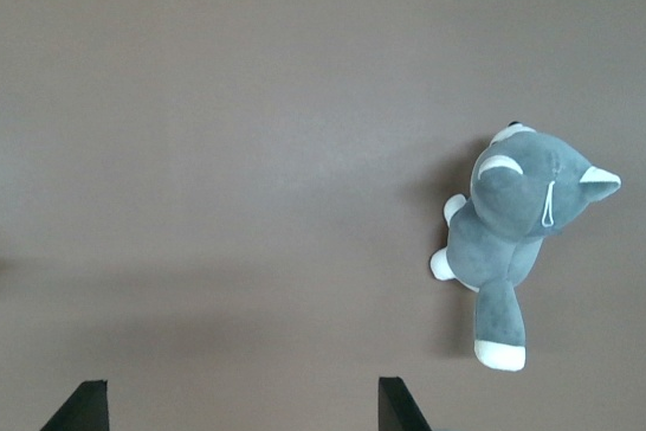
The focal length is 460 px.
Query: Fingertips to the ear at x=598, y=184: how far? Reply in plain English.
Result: Approximately 44.8 centimeters.
